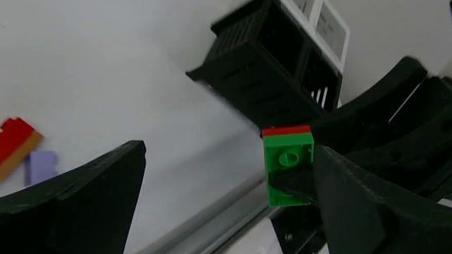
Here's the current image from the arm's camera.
### If the photo were rotated 180 degrees, which side of the brown strip would the green lego located at column 286, row 151 be on, right or left?
left

### If this photo were rotated a quarter turn clockwise, which part would the brown strip end up in, top or bottom?
top

